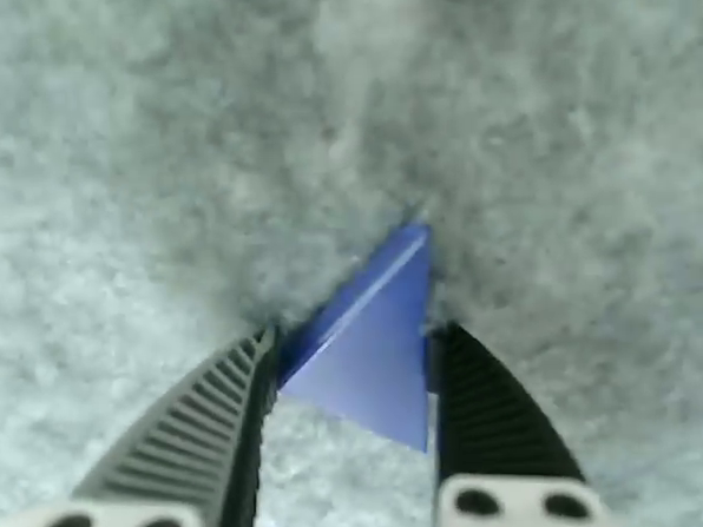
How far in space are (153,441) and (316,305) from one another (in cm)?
4.0

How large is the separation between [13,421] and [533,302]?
0.119 m

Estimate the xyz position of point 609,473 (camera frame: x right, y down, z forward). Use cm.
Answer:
(7.6, 6.2, 15.8)

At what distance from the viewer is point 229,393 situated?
0.322ft

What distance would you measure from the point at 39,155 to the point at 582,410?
136 mm

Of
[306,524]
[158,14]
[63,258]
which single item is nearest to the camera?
[158,14]

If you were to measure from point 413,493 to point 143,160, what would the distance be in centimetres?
11.6

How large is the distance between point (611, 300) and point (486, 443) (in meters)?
0.052

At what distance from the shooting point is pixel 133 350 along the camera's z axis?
11.3 centimetres

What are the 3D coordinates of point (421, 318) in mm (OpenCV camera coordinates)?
(15, 11, 110)

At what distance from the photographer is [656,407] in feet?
0.466

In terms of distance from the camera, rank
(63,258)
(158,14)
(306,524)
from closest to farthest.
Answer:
1. (158,14)
2. (63,258)
3. (306,524)

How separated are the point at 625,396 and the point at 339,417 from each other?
0.244 feet

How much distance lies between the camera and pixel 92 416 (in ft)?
0.401

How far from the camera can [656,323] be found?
0.124m

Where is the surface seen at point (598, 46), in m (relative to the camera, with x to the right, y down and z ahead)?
(0.040, -0.036, 0.087)

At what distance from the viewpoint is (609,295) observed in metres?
0.118

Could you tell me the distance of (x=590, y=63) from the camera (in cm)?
8.9

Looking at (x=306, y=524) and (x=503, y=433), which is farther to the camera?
(x=306, y=524)

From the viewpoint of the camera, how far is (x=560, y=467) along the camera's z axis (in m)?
0.082

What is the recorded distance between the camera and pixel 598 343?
0.414ft

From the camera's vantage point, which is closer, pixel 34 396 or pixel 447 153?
pixel 447 153

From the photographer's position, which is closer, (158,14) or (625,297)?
(158,14)
